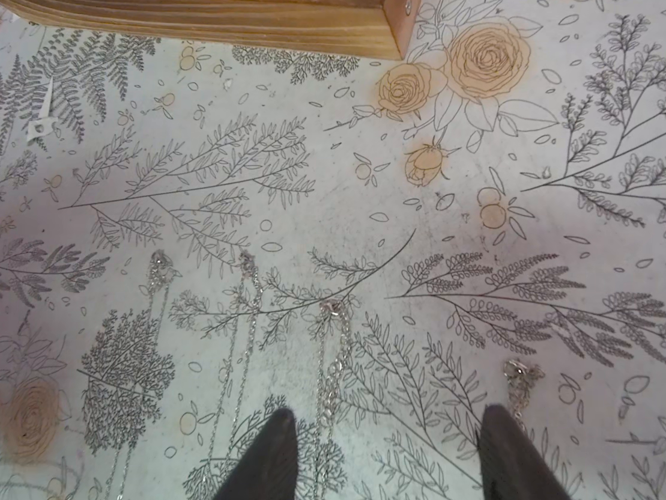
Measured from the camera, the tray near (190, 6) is 20.4 centimeters away.
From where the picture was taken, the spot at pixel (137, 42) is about 25.8 centimeters away.
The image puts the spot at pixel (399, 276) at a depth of 16.9 centimeters.
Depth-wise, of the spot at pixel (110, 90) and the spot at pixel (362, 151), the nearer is the spot at pixel (362, 151).
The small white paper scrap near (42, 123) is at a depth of 27.4 centimeters.
